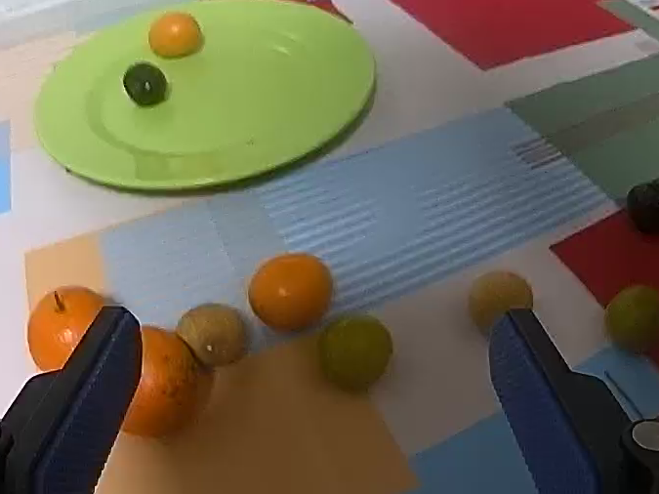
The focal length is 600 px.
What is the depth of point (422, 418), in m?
0.210
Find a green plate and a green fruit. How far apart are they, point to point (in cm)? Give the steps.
Green plate: pixel (264, 123), depth ≈ 35.4 cm
Green fruit: pixel (634, 316), depth ≈ 21.4 cm
Offset across the image ≈ 18.1 cm
Depth offset = 35.4 - 21.4 = 14.0 cm
Straight-line distance = √(offset across the image² + depth offset²) = √(18.1² + 14.0²) = 22.9 cm
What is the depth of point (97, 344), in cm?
9.8
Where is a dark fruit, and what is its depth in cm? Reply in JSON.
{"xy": [144, 83], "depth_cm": 36.2}
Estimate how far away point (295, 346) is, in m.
0.239
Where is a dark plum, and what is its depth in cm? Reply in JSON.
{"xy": [655, 205], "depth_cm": 26.4}
